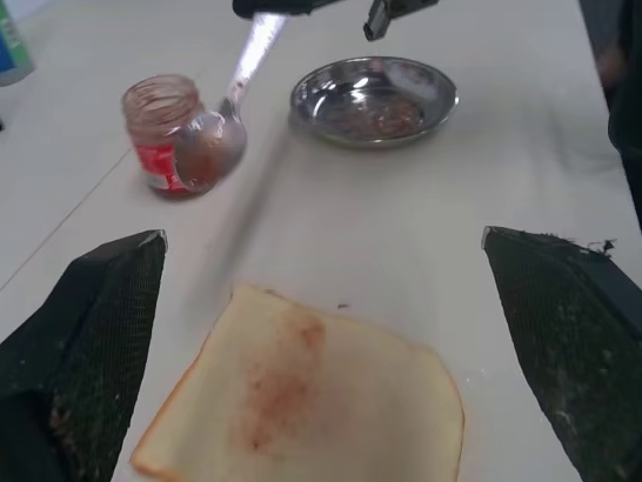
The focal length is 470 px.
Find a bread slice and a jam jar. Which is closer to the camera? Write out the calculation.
Bread slice: at (307, 401), depth ≈ 23.7 cm
Jam jar: at (160, 134), depth ≈ 34.1 cm
Depths: 23.7 < 34.1
Closer to the camera: bread slice
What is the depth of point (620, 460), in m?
0.063
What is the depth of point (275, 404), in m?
0.237
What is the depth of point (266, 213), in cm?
34.9
